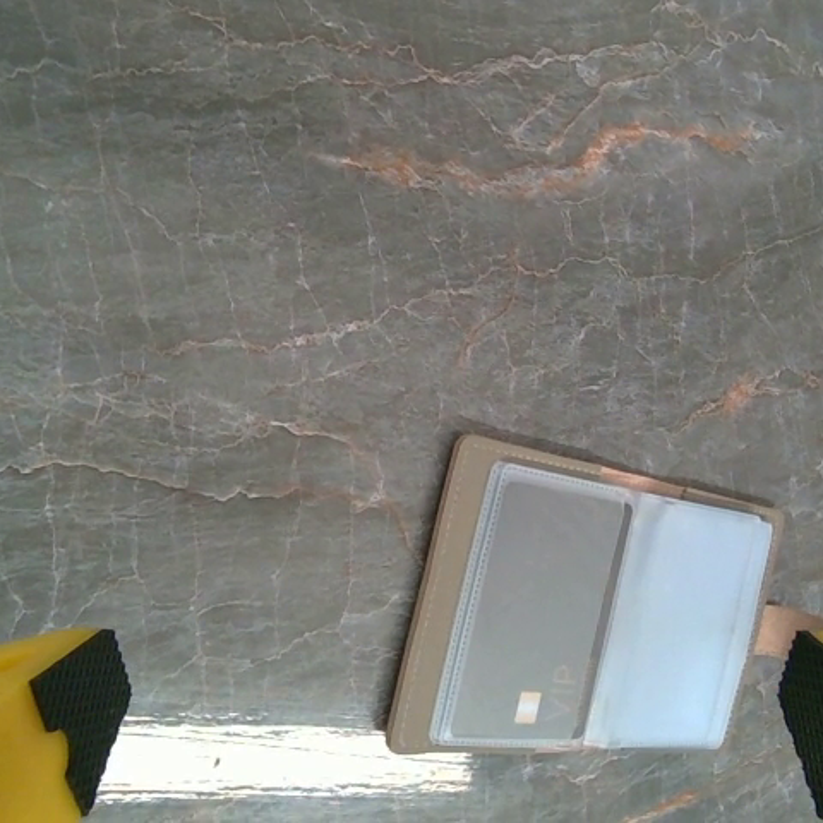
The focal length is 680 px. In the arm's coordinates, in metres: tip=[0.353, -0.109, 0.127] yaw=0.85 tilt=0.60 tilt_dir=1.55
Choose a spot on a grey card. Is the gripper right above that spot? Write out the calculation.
Grey card: pixel (542, 614)
Going straight down, the gripper lands at: (271, 507)
Gap right in the picture: about 0.088 m
Gap up in the picture: about -0.045 m
Picture right, in the arm's axes = (cos(yaw), sin(yaw)) = (cos(0.85), sin(0.85)) = (0.660, 0.751)
Picture up, in the arm's axes = (-sin(yaw), cos(yaw)) = (-0.751, 0.660)
Move = gap right * picture right + gap up * picture up = 0.088 * (0.660, 0.751) + (-0.045) * (-0.751, 0.660) = (0.092, 0.036) m
Target = tip + move = (0.353, -0.109) + (0.092, 0.036) = (0.445, -0.073) m
Length of the move = sqrt(0.092^2 + 0.036^2) = 0.099 m
Lined up (within 0.02 m)? 0.099 >= 0.02, so no
